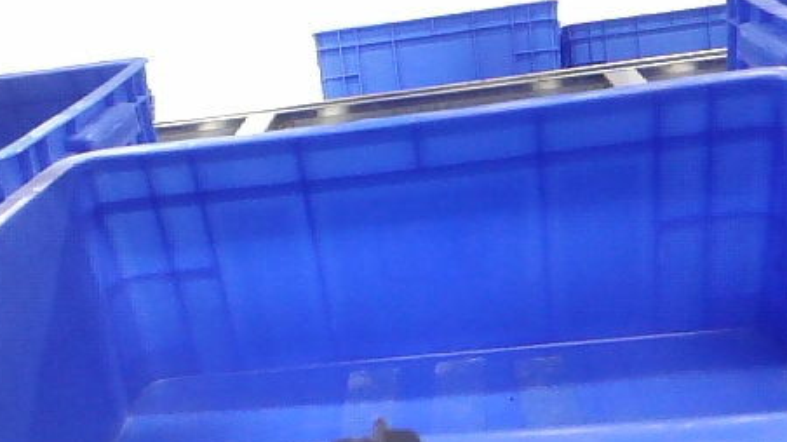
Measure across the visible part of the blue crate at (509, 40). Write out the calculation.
True size ≈ 42.6 cm
Edge pixels: (321, 66), (559, 34)
Size in the image = √((559 − 321)² + (66 − 34)²) = 240 px
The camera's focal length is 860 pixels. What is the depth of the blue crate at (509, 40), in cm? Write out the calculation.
Distance from the camera = focal length × true size ÷ size in the image = 860 × 42.6 ÷ 240 = 152.7 cm
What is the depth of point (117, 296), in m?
0.541
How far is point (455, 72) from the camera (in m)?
1.539
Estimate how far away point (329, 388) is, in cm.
53.9
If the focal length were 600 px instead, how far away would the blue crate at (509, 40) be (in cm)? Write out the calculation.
Distance from the camera = focal length × true size ÷ size in the image = 600 × 42.6 ÷ 240 = 106.5 cm
